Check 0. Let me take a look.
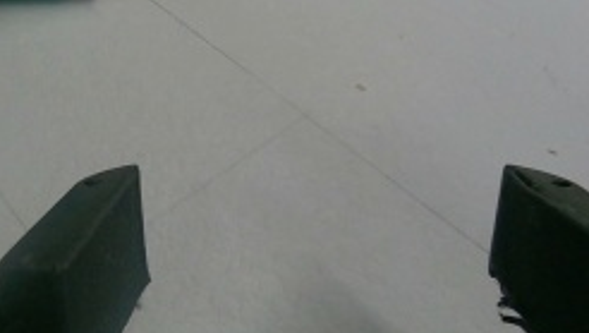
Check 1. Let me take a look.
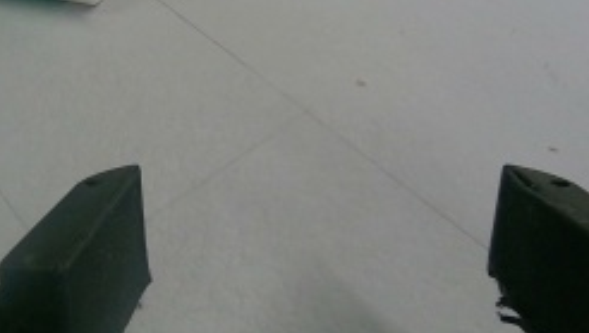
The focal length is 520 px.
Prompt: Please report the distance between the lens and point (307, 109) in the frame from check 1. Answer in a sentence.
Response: Relative to the camera, point (307, 109) in the frame from check 1 sits at a depth of 181 mm.

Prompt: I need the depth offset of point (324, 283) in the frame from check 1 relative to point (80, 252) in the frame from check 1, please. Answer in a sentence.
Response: Along the optical axis, point (324, 283) in the frame from check 1 lies beyond point (80, 252) in the frame from check 1 by 73 mm.

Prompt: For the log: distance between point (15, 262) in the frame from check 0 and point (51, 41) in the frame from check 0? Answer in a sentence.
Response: A string stretched from point (15, 262) in the frame from check 0 to point (51, 41) in the frame from check 0 would measure 155 mm.

